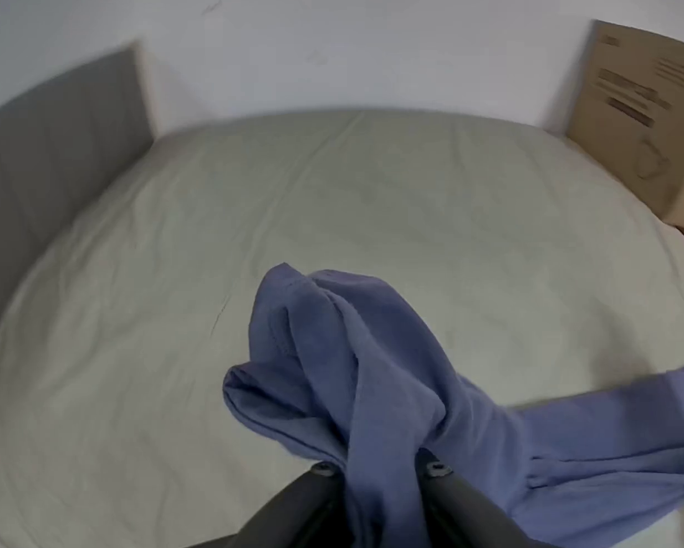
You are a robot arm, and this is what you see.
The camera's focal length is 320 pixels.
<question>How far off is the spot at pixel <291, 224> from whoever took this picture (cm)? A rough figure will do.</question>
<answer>46 cm</answer>
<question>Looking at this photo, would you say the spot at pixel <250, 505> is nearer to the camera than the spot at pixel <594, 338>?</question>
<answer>yes</answer>
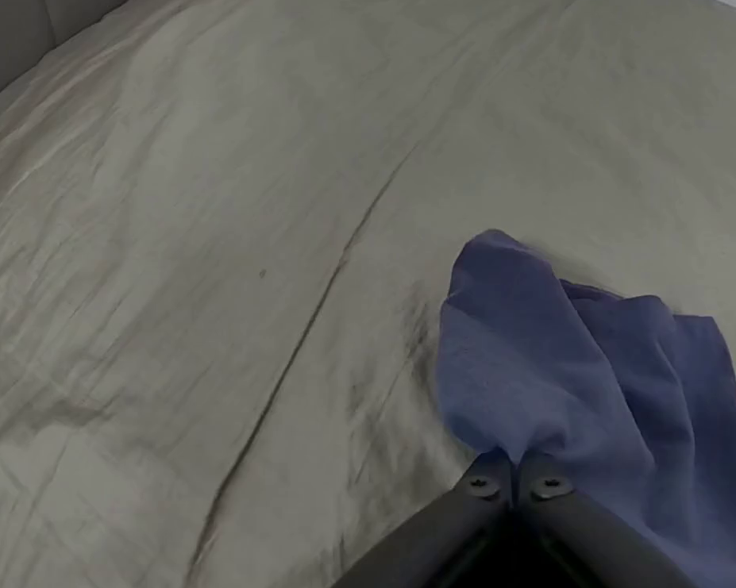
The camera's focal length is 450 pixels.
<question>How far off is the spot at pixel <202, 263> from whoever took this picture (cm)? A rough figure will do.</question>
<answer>25 cm</answer>
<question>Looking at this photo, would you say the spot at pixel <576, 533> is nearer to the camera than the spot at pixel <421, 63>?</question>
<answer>yes</answer>
